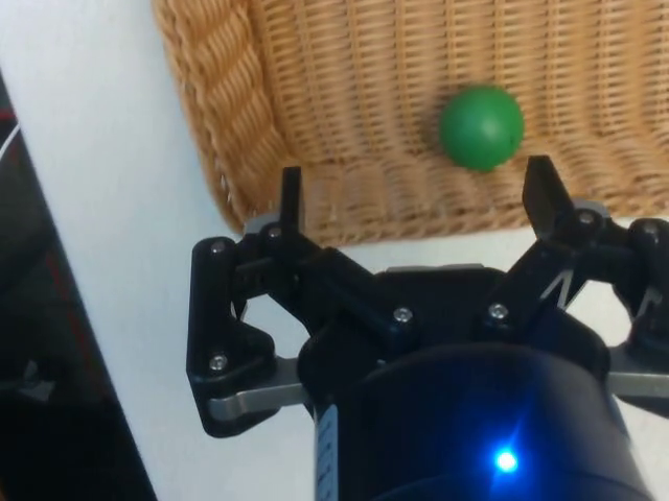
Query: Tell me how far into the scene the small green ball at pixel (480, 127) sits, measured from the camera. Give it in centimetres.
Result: 33.4 centimetres or so.
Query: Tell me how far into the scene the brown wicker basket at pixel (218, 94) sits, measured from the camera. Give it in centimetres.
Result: 32.3 centimetres or so.
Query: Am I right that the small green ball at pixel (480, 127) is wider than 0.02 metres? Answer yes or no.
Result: Yes.
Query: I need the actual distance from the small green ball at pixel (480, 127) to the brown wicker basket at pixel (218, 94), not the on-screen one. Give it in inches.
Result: About 5.3 inches.
